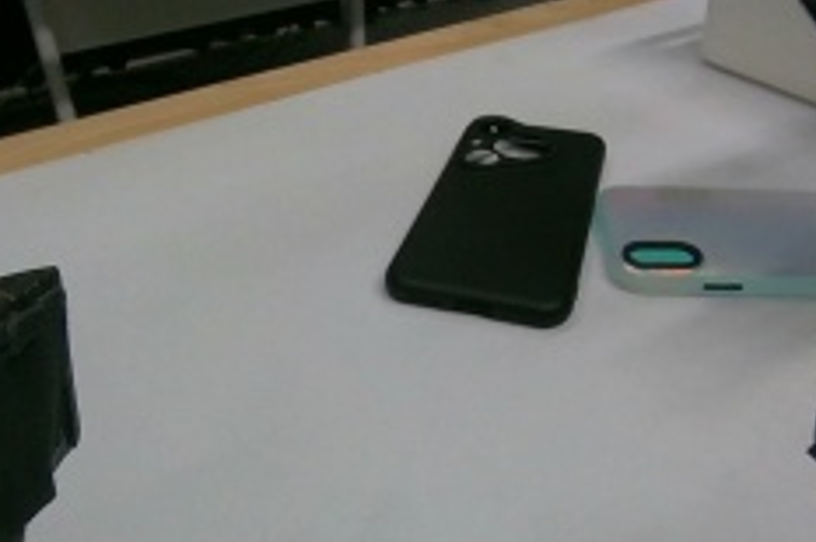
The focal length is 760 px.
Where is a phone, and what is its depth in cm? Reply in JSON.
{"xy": [492, 253], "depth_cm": 32.4}
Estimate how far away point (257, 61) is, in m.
2.191
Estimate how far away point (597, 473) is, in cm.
24.1
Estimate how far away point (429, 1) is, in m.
2.597
